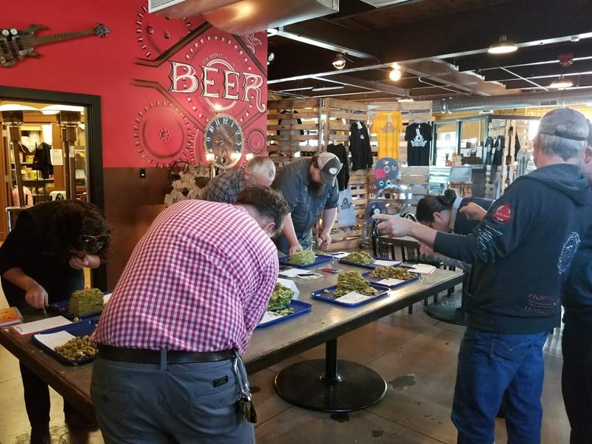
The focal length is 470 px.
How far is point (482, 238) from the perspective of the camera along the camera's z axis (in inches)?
74.2

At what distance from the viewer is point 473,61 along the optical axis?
8.27m

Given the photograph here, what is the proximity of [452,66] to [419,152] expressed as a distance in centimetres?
162

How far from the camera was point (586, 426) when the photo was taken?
2148 mm

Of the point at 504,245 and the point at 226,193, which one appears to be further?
the point at 226,193

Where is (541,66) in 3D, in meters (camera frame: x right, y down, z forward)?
(4.70, -2.98, 9.09)

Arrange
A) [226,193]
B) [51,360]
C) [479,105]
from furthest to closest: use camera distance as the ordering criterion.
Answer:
1. [479,105]
2. [226,193]
3. [51,360]

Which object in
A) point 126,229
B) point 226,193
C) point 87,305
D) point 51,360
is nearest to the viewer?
point 51,360

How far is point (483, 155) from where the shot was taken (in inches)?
498

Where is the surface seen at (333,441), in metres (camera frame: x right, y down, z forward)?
(0.23, 1.33, 2.87)

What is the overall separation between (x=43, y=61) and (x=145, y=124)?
1054 millimetres

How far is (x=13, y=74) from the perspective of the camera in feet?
12.9

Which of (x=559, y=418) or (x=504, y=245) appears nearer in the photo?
(x=504, y=245)

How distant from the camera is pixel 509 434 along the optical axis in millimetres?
2107

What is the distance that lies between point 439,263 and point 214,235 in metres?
4.01

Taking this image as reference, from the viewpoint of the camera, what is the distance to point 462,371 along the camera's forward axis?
2.05 metres

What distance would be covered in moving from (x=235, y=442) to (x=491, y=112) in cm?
1429

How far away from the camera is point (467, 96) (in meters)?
11.5

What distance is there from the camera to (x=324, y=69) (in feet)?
25.8

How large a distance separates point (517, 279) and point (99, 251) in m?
1.97

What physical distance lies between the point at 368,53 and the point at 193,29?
281 centimetres

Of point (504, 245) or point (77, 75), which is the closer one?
point (504, 245)

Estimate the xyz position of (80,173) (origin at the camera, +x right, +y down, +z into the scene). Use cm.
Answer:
(-420, -94, 923)
